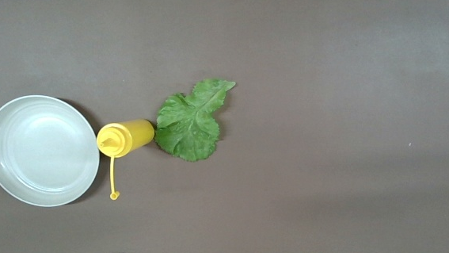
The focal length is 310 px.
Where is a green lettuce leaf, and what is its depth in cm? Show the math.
Location: (188, 129)
Endpoints: (179, 156), (201, 81)
Size in pixels = √((201 - 179)² + (156 - 81)²) = 78 px
Physical size ≈ 13.9 cm
Depth = focal length × physical size / size in pixels = 310 × 13.9 / 78 = 55.2 cm
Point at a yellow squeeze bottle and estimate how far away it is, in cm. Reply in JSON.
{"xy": [119, 138], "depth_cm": 40.5}
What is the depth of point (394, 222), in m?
0.59
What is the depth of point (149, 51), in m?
0.53
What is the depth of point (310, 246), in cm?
59.2
